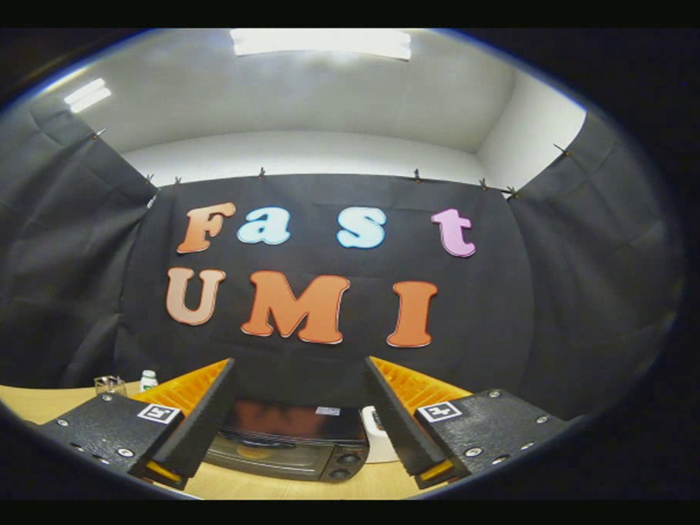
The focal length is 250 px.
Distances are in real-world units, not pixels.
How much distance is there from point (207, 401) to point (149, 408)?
0.091 feet

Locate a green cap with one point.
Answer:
[149,380]

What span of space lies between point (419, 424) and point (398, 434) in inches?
0.54

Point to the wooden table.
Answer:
[33, 402]

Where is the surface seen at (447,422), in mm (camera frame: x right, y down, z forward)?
(39, 63, 64)

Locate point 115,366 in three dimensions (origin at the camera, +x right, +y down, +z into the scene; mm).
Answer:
(-1013, 544, 619)

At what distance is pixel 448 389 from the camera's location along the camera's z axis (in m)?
0.10

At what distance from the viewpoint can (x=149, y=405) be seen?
54 millimetres

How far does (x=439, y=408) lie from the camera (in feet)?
0.25

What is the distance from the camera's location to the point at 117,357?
64.2 cm

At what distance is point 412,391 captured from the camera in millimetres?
100

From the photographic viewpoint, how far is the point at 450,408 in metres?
0.07

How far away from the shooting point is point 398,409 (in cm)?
8.4

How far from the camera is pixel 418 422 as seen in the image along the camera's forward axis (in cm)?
7.3

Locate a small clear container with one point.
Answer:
(109,385)

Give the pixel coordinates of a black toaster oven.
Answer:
[289, 445]
